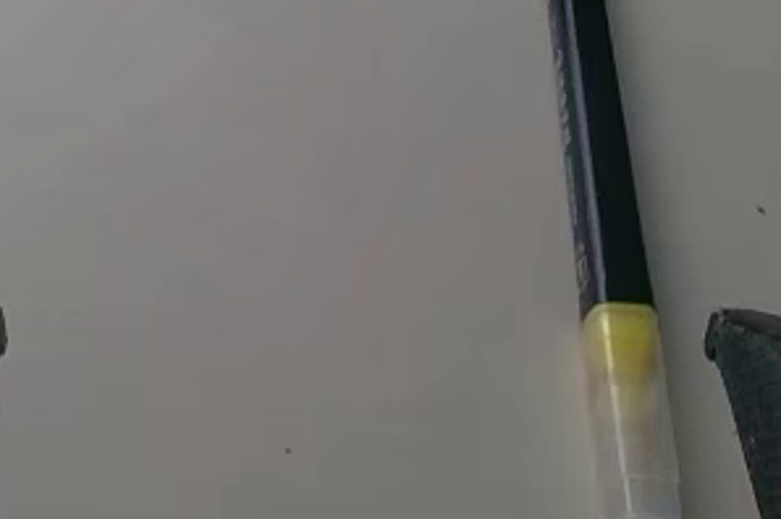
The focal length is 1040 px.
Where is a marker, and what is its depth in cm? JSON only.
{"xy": [614, 287], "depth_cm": 17.5}
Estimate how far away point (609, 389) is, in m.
0.169
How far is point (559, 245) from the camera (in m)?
0.185
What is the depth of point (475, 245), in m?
0.184
